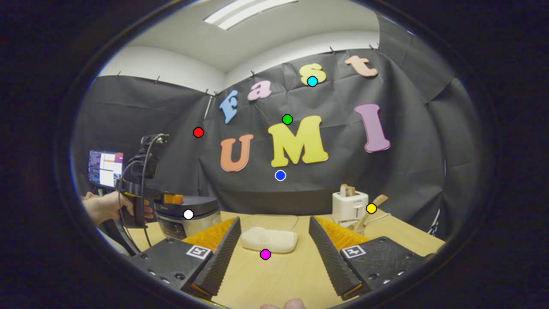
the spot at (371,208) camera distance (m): 0.300
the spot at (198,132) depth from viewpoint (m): 1.264
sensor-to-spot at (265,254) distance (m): 0.369
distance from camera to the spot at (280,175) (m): 0.865
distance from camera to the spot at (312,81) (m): 0.835
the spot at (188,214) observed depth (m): 0.352
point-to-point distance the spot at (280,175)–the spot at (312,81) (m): 0.818
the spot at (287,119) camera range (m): 0.884
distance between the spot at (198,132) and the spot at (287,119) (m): 0.938
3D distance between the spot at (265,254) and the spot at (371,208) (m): 0.353
